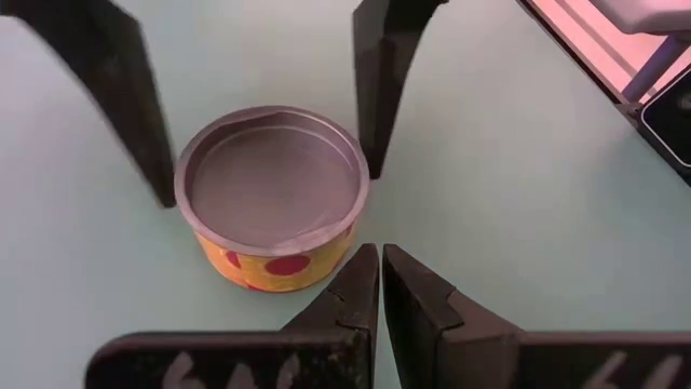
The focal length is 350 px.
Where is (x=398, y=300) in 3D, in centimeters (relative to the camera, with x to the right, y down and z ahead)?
(1.2, 2.4, 8.1)

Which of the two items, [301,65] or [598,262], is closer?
[598,262]

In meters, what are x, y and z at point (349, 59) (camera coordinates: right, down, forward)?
(0.000, -0.083, 0.210)

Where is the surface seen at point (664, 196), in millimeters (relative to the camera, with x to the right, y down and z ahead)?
(162, -1, 178)

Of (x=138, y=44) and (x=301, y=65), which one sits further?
(x=301, y=65)

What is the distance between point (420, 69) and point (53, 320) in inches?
8.19

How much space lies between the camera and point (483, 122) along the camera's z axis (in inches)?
7.56

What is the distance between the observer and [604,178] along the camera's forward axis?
0.589 feet

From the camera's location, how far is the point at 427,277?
0.264 feet

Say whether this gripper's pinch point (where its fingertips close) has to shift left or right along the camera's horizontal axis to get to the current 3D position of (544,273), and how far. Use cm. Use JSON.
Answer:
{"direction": "right", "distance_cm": 7.1}

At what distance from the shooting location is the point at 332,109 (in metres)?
0.184

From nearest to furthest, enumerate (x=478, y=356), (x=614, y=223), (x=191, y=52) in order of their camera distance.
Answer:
(x=478, y=356) < (x=614, y=223) < (x=191, y=52)

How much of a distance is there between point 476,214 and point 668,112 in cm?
12.3

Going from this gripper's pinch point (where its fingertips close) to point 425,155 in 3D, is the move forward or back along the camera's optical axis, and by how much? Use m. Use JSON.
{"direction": "forward", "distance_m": 0.064}

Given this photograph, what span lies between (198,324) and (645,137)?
24.6cm

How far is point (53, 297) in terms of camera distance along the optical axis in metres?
0.116

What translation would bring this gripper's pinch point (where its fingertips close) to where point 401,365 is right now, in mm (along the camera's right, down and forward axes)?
(2, 21, -26)

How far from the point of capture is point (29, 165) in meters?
0.143

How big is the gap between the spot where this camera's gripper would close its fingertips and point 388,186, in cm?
5.7

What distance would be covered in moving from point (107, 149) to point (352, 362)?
163 millimetres

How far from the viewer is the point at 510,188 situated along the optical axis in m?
0.168

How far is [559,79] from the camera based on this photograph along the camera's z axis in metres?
0.225

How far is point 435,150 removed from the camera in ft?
0.578

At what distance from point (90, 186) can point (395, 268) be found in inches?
5.18

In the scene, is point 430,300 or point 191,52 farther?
point 191,52

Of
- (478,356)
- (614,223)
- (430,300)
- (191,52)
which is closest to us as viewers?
(478,356)

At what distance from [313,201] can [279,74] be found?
10.9cm
